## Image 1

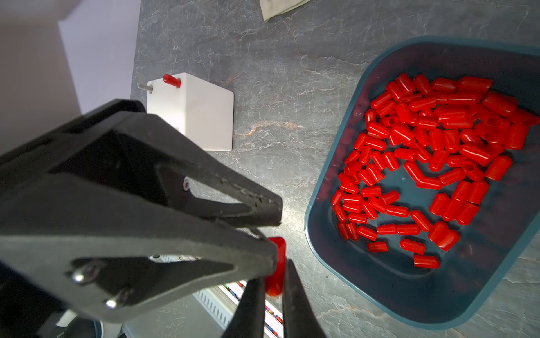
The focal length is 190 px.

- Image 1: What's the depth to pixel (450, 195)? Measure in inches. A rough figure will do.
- I'd estimate 8 inches.
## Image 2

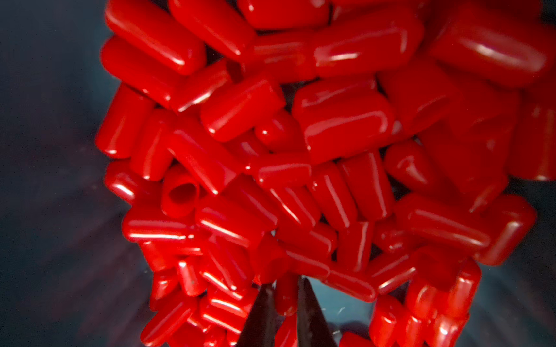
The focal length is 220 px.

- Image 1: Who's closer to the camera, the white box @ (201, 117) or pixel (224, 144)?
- The nearer one is the white box @ (201, 117).
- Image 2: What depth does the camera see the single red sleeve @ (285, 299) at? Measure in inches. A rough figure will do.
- Estimated at 4 inches.
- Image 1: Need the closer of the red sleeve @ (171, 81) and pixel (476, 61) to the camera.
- It's pixel (476, 61).
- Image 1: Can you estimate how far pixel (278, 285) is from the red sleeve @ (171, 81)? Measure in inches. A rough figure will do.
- 12 inches or so.
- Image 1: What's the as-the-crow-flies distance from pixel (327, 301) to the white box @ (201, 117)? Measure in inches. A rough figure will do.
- approx 13 inches
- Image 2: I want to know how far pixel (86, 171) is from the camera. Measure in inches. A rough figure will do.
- 3 inches.
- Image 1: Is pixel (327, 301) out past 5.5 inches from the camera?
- Yes.
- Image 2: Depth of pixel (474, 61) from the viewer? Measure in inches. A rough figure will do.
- I'd say 2 inches.
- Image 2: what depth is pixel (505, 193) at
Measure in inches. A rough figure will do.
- About 3 inches from the camera.
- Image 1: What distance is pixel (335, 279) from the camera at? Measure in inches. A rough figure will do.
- 11 inches from the camera.
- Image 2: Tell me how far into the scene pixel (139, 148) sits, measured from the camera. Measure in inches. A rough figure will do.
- Its depth is about 3 inches.
